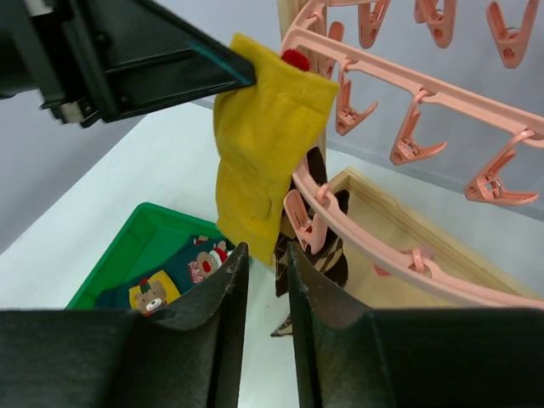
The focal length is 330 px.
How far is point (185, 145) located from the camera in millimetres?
783

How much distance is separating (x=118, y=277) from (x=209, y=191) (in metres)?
0.238

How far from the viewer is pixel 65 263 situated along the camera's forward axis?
0.644 metres

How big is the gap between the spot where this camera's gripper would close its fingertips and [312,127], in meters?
0.079

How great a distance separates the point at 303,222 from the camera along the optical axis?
240mm

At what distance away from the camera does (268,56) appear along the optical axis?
0.182m

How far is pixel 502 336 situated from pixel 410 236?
0.587 meters

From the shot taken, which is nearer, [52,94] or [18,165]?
[52,94]

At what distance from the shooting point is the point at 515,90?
46.7cm

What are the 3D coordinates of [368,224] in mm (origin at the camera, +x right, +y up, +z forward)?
(177, -36, 599)

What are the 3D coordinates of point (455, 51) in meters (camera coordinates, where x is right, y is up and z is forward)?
(0.265, 0.220, 0.472)

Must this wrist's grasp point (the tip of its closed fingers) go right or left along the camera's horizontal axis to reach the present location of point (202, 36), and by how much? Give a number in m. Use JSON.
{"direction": "left", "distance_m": 0.034}

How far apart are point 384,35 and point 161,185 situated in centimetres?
51.6

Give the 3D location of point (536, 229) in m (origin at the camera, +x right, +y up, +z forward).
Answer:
(0.454, -0.041, 0.560)

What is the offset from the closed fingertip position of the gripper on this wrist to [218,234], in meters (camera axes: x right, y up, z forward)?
(-0.089, -0.030, 0.430)

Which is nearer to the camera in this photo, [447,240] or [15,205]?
[447,240]

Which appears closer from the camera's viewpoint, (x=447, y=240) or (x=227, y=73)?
(x=227, y=73)

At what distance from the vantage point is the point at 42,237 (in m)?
0.688

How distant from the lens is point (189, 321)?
6.8 cm

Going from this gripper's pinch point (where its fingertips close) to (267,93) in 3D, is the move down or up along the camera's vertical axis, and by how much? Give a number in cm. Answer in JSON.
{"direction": "up", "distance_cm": 8.3}

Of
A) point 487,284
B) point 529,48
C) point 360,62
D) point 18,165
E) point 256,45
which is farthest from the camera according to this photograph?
point 18,165

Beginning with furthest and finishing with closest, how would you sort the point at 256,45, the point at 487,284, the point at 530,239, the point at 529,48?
the point at 530,239, the point at 487,284, the point at 529,48, the point at 256,45

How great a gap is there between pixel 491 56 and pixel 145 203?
599mm

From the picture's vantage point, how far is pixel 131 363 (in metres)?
0.039

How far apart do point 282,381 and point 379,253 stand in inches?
15.49

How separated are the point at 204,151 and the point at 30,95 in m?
0.362

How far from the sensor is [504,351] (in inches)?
1.23
